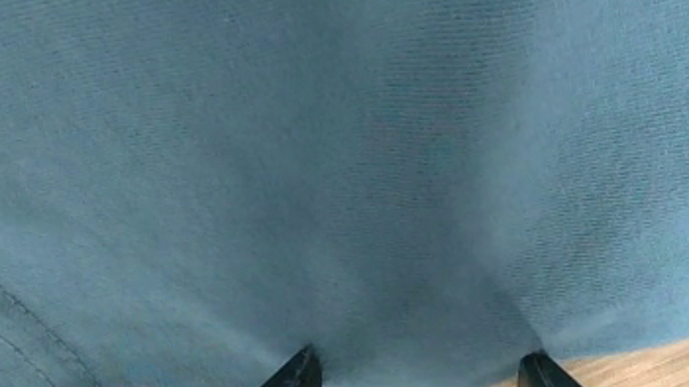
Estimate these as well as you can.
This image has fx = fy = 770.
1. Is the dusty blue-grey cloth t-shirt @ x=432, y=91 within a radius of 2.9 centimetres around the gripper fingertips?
no
